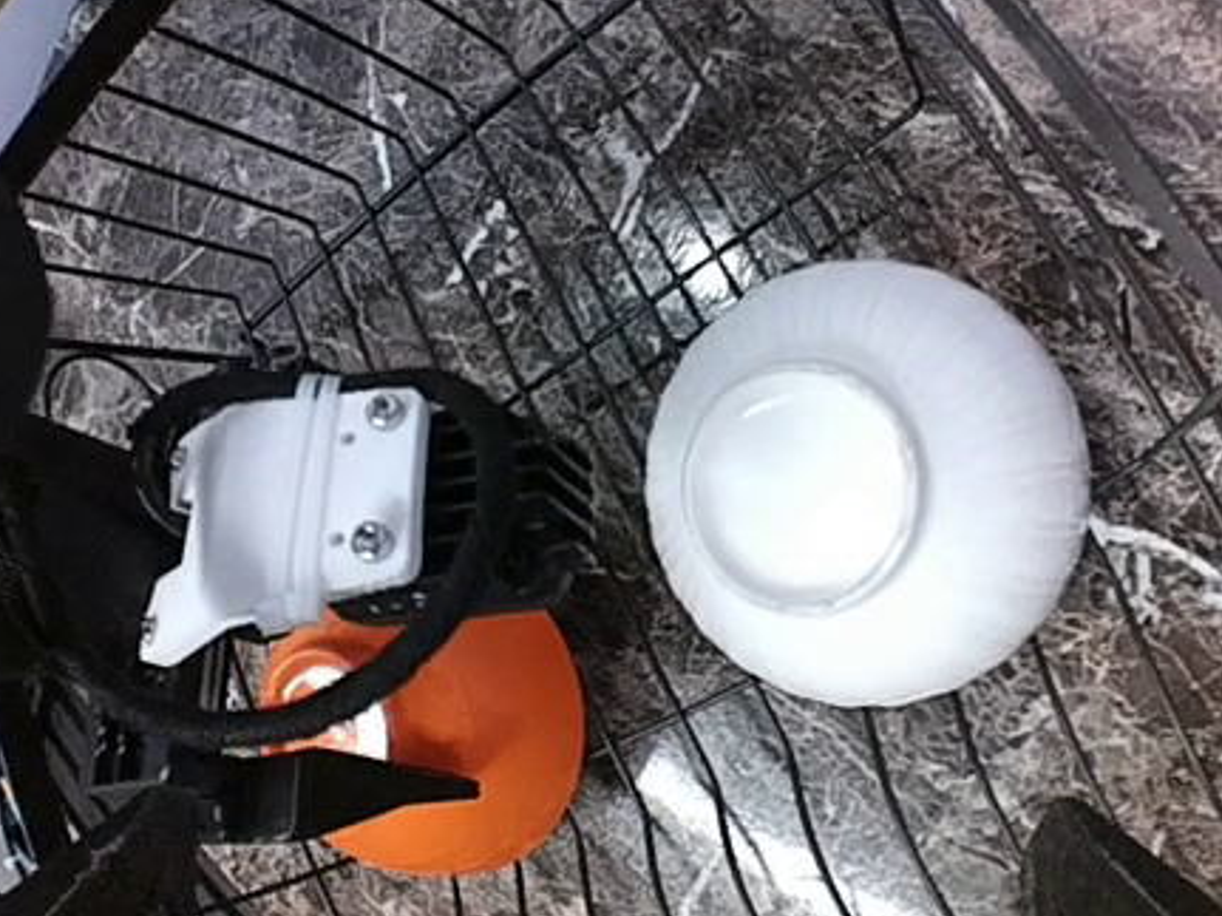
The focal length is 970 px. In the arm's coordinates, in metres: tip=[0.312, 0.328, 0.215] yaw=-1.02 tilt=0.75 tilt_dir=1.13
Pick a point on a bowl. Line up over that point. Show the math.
Bowl: pixel (871, 455)
Where the gripper would land: (877, 683)
Offset right in the picture: about 0.004 m
Offset up in the picture: about 0.051 m
Picture right, in the arm's axes = (cos(yaw), sin(yaw)) = (cos(-1.02), sin(-1.02)) = (0.523, -0.852)
Picture up, in the arm's axes = (-sin(yaw), cos(yaw)) = (0.852, 0.523)
Move = offset right * picture right + offset up * picture up = 0.004 * (0.523, -0.852) + 0.051 * (0.852, 0.523) = (0.046, 0.023) m
Goal = tip + move = (0.312, 0.328) + (0.046, 0.023) = (0.358, 0.351) m
Length of the move = sqrt(0.046^2 + 0.023^2) = 0.051 m
Lined up before moving (within 0.02 m)? 0.051 >= 0.02, so no
